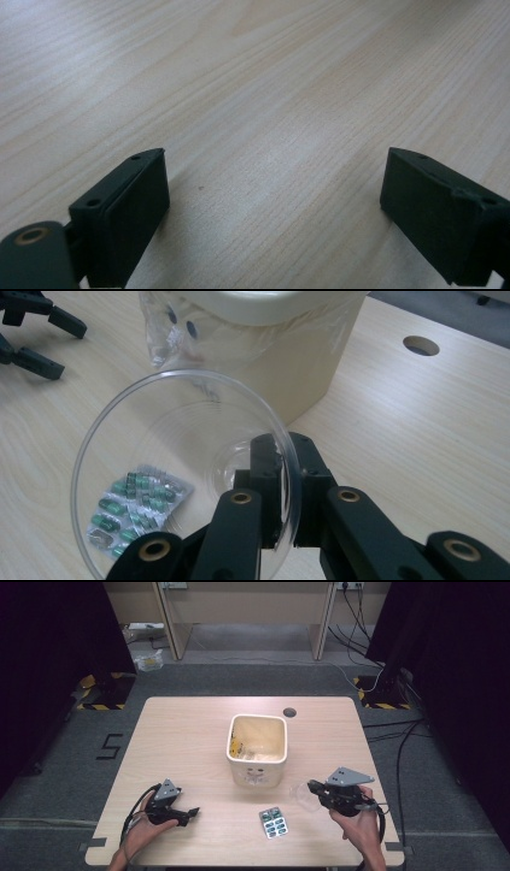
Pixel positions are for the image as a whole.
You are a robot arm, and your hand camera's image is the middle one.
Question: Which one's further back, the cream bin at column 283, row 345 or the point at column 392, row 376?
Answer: the point at column 392, row 376

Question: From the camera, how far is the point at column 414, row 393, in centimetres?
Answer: 30.8 centimetres

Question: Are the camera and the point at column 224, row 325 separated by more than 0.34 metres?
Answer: no

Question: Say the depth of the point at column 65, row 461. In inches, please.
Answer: 9.4 inches

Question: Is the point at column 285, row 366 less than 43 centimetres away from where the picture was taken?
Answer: yes

